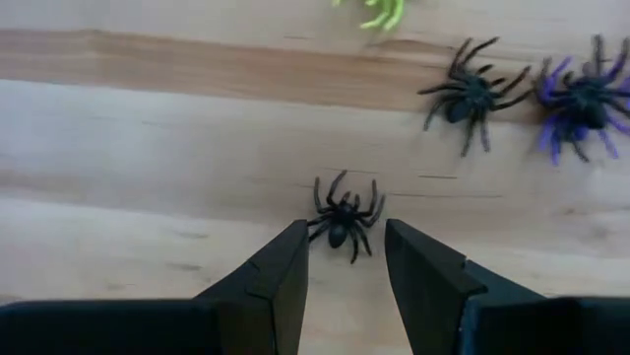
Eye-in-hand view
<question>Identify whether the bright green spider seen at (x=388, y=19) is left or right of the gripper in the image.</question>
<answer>Right.</answer>
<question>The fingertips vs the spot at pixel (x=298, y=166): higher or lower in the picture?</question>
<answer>Lower.</answer>
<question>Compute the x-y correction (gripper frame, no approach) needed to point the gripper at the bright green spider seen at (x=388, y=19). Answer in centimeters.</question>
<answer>Right by 1.0 centimeters, then up by 6.7 centimeters.</answer>
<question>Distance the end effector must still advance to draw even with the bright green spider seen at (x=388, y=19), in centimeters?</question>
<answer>1.4 centimeters.</answer>
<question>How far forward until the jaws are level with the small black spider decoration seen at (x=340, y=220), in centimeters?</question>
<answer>0.5 centimeters.</answer>
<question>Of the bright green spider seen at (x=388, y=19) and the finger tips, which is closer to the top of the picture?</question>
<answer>The bright green spider seen at (x=388, y=19).</answer>
